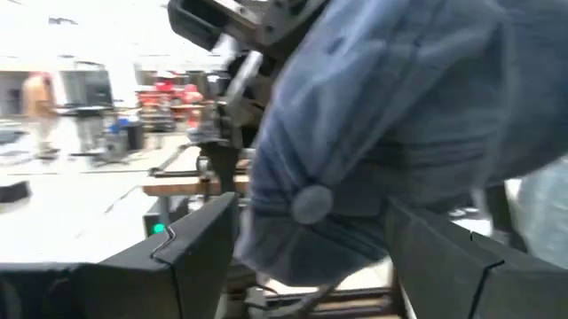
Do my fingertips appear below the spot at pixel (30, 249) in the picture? no
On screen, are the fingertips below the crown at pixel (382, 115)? yes
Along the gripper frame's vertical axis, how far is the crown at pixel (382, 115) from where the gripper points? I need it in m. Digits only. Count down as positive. -0.035
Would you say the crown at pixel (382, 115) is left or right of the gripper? right
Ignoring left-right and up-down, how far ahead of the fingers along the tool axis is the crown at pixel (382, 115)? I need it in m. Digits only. 0.009
